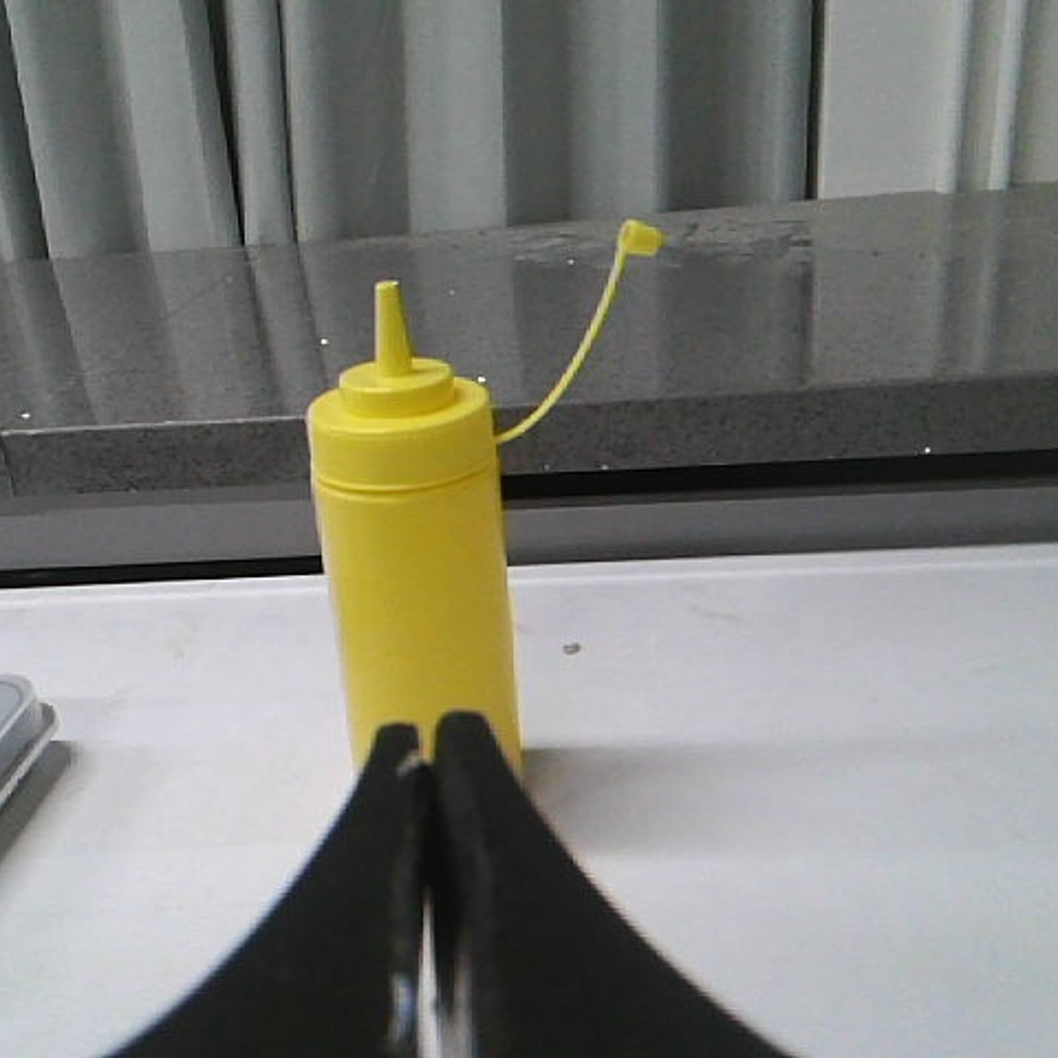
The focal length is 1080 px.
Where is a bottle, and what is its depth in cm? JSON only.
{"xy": [404, 461], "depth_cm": 33.0}
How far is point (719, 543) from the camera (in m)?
0.59
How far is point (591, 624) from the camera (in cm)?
53.6
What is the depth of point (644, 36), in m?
1.06
